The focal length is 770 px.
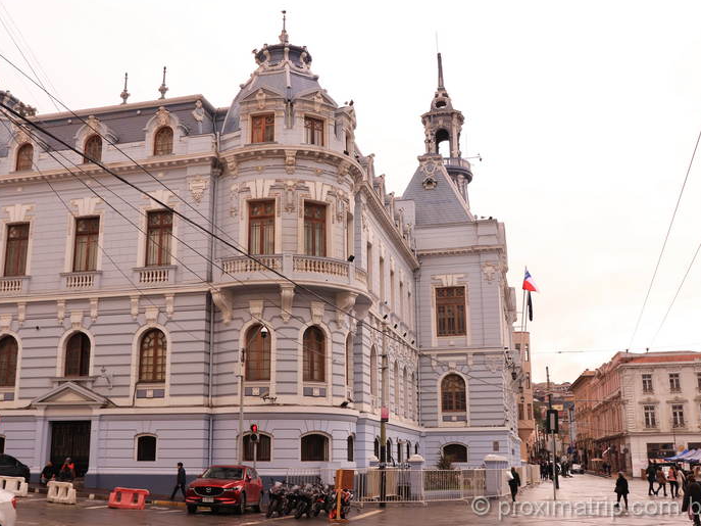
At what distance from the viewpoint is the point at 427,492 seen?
30.2 m

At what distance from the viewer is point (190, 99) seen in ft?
115

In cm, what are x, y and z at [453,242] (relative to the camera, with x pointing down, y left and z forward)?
(-133, -674, 5071)

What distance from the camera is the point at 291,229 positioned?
3160 cm

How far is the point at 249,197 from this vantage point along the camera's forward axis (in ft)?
105

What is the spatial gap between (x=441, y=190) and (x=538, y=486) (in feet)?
70.0

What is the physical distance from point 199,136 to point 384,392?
15.6m

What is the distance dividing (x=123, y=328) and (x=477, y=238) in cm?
2558

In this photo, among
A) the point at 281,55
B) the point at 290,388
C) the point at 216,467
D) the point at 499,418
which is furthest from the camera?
the point at 499,418

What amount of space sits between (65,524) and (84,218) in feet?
58.5

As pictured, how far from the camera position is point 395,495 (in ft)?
97.6

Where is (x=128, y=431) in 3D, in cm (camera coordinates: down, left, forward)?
(682, 901, 3108)

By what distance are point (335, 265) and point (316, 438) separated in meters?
6.98

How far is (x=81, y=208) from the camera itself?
3412 cm

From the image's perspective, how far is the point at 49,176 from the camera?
3441 cm

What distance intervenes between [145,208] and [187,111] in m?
4.95

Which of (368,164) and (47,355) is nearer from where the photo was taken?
(47,355)

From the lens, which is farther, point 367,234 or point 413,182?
point 413,182

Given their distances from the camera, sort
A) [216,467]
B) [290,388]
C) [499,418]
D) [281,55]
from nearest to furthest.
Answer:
[216,467], [290,388], [281,55], [499,418]

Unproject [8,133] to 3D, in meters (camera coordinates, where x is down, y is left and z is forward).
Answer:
(-6.41, 16.89, 37.84)

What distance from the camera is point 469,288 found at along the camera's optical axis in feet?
163

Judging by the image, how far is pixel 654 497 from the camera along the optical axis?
41.1 meters

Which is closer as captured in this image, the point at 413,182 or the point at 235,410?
the point at 235,410
